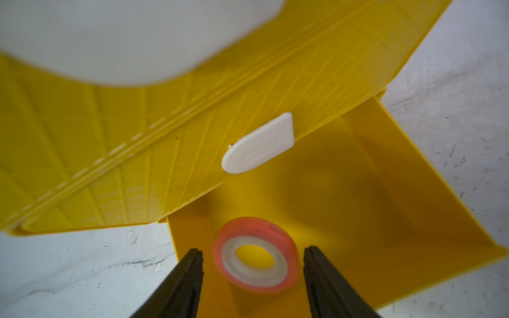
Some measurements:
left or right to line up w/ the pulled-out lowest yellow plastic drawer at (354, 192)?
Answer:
Right
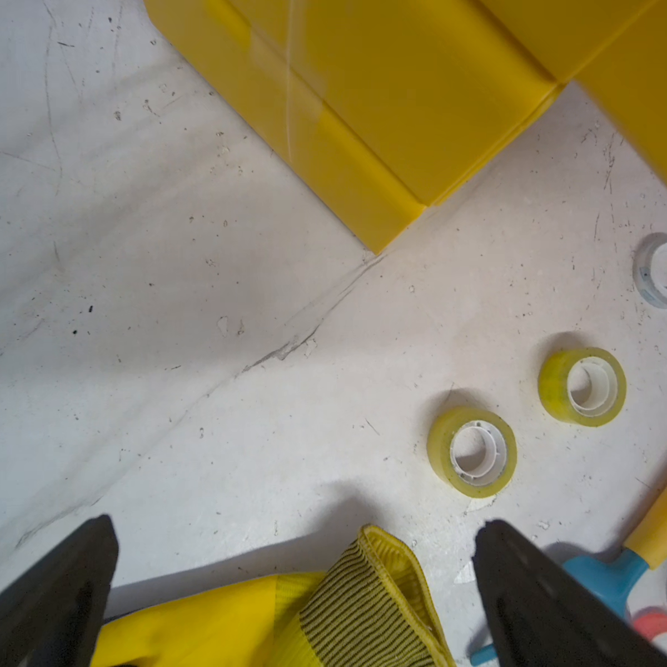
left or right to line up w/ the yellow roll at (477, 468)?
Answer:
Right
